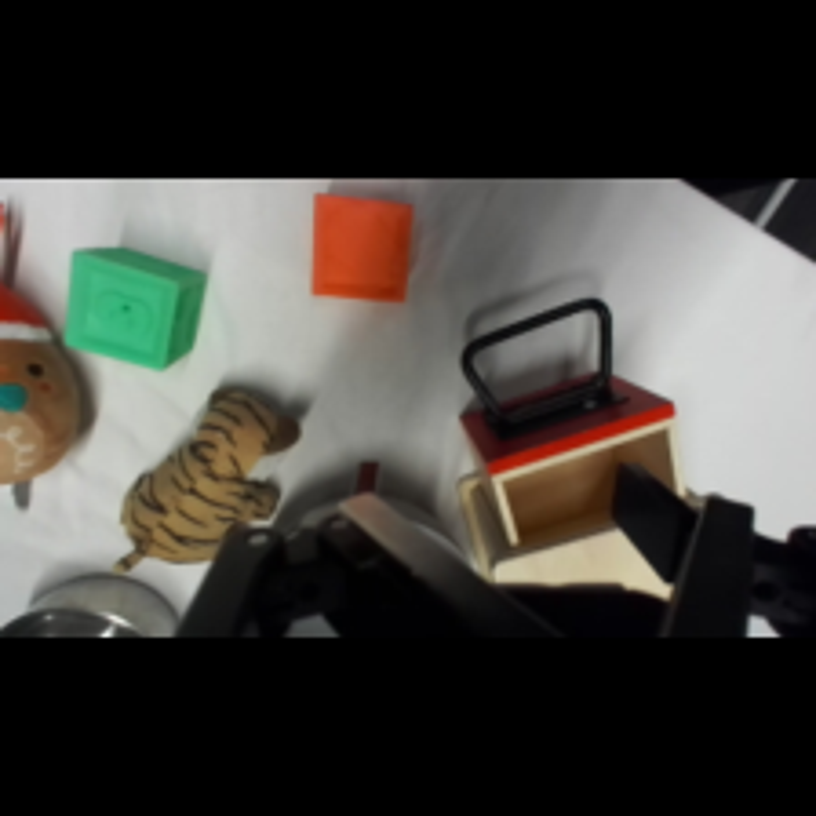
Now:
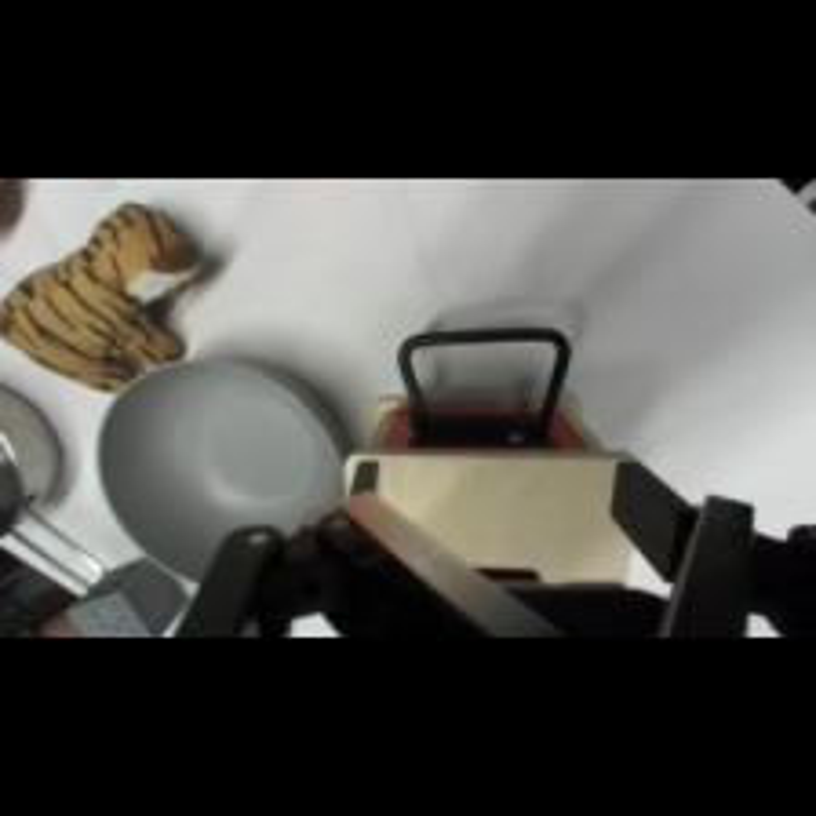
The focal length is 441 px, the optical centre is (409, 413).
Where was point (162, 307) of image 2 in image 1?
hidden
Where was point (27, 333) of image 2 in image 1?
[166, 544]
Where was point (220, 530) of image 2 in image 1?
hidden
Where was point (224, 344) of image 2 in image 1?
[315, 479]
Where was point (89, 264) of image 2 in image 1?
[207, 466]
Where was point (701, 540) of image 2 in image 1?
on the gripper
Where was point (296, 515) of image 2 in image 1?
hidden
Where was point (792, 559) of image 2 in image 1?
on the gripper
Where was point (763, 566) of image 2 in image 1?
on the gripper
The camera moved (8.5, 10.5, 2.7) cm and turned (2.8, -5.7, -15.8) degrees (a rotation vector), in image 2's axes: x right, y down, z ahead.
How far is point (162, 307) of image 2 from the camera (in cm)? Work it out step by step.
Match in image 1: hidden, so can't triangulate
Depth by eye ≈ 32.5 cm
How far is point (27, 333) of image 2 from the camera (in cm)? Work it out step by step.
Match in image 1: (166, 544)
Lens distortion: small
Corrected for the turn = (166, 544) rotated by (-2.8, 5.7, 15.8) degrees = (190, 497)
Parallax in y = 497 − 333 = 164 px
Pixels from centre = 497 − 413 = 84 px
Depth = (focal length × move down − pixels from centre × move ahead) ÷ parallax = (441 × 10.5 − 84 × 2.7) ÷ 164 = (4630.5 − 226.8) ÷ 164 = 4403.7 ÷ 164 = 26.9 cm
